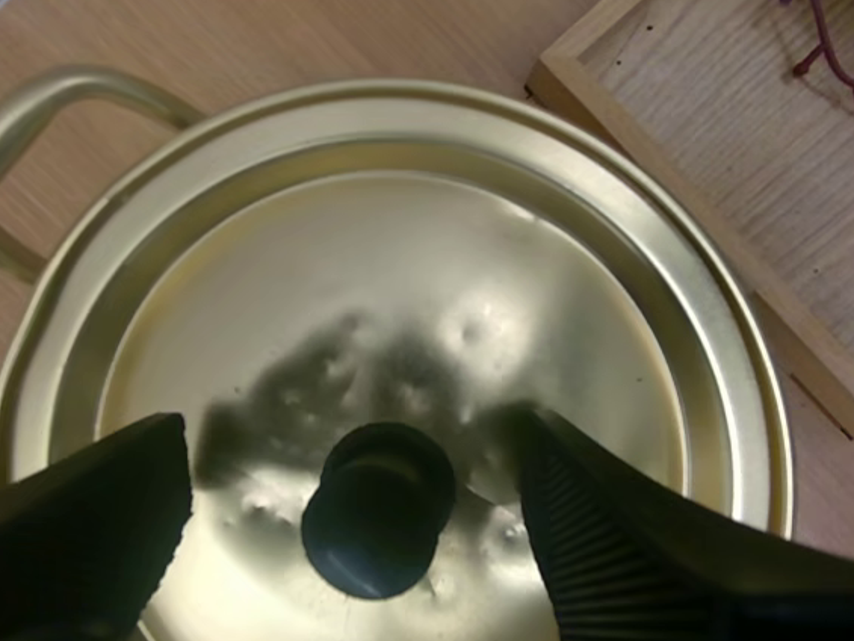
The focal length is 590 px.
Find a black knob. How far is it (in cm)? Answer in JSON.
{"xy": [377, 513], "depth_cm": 9.8}
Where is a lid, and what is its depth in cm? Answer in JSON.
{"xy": [420, 291], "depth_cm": 12.9}
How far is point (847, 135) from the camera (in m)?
0.184
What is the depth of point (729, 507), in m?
0.124
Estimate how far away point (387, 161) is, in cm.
13.0
